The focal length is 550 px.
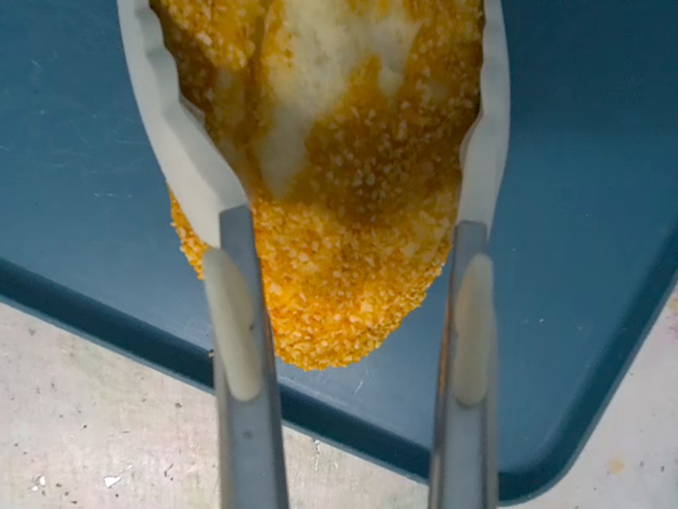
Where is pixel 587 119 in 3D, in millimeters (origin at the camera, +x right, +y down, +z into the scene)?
(95, -47, 213)

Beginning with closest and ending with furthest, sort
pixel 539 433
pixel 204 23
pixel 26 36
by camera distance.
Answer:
pixel 204 23, pixel 26 36, pixel 539 433

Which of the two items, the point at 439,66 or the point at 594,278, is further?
the point at 594,278

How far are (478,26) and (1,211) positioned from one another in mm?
185

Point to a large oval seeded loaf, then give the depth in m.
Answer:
[319, 50], 0.120 m

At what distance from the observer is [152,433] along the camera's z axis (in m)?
0.232

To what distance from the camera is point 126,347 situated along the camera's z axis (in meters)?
0.213

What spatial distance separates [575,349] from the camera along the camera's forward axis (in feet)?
0.740

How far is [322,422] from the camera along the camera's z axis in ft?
0.738

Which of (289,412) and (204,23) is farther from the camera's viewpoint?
(289,412)

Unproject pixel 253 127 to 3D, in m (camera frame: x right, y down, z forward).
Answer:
(-0.019, -0.025, 0.124)

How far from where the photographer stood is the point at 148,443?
0.764 feet

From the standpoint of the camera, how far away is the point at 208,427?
0.761 feet

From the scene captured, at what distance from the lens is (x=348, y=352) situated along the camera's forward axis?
0.497ft

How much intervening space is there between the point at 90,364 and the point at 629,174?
0.754ft

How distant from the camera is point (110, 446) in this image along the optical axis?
0.233 meters

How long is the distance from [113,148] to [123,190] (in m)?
0.015

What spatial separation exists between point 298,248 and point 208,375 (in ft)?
0.356
